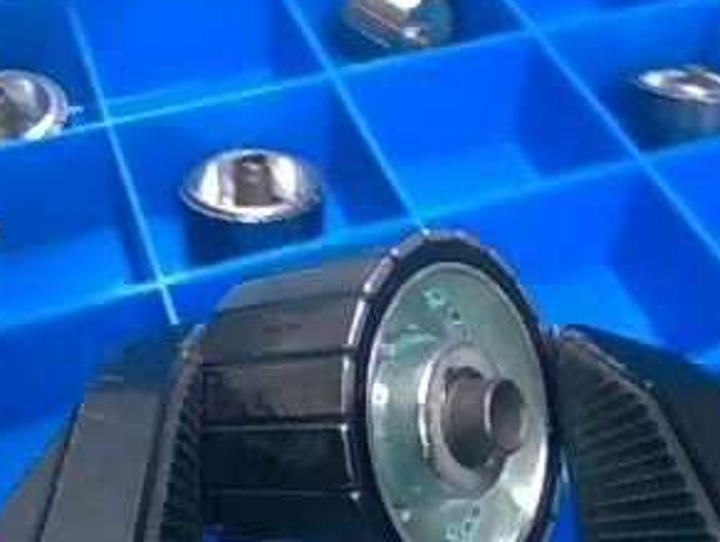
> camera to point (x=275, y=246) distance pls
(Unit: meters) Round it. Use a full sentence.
The range from the camera to point (x=275, y=246) is 0.21 m.
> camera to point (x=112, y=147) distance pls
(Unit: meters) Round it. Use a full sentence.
The range from the camera to point (x=112, y=147) is 0.21 m.
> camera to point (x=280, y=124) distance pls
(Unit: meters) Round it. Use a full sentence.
The range from the camera to point (x=280, y=124) is 0.23 m.
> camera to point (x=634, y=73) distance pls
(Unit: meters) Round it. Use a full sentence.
The range from the camera to point (x=634, y=73) is 0.25 m.
